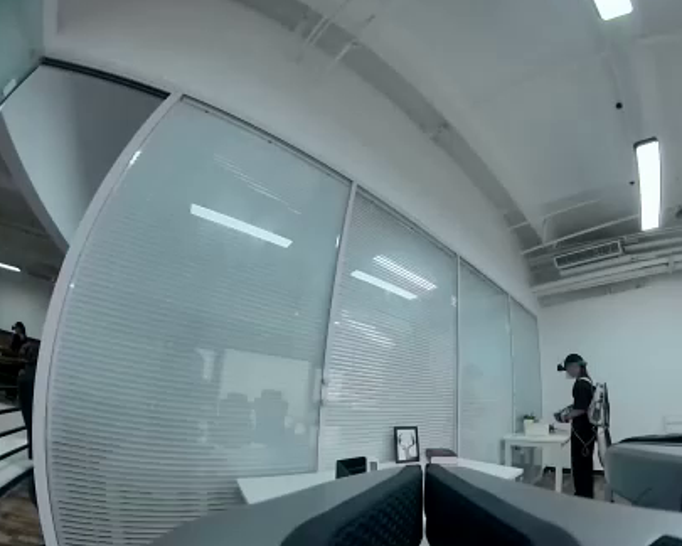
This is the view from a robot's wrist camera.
Which one's further back, pixel (275, 331) or pixel (613, 401)?
pixel (613, 401)
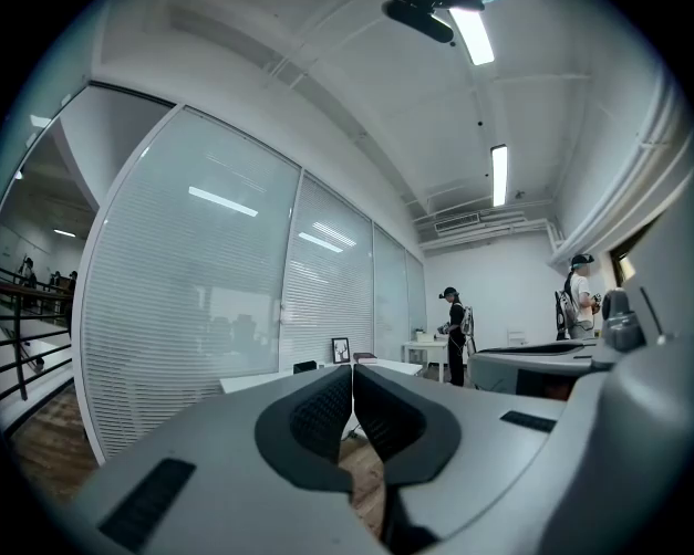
Which one's further back, pixel (366, 342) or pixel (364, 228)?
pixel (364, 228)
